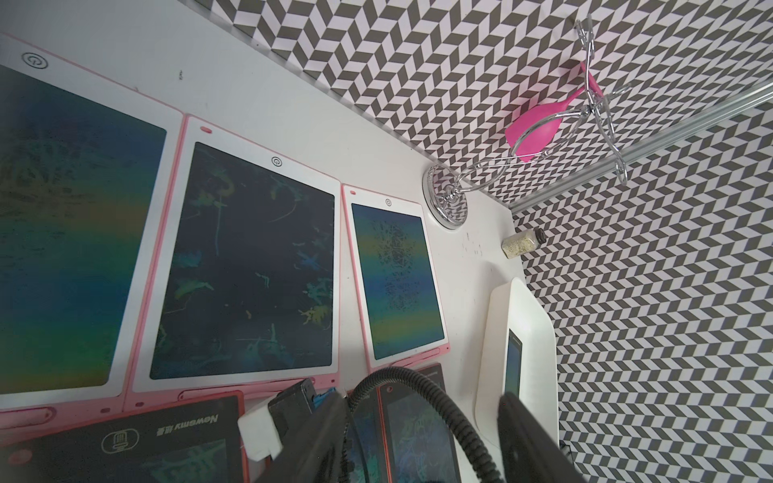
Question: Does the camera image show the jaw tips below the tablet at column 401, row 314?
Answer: Yes.

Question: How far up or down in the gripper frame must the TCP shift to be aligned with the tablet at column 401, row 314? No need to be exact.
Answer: Down: 8 inches.

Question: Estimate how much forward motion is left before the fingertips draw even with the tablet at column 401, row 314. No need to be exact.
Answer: 12 inches.

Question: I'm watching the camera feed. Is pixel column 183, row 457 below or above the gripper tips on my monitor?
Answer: Below.

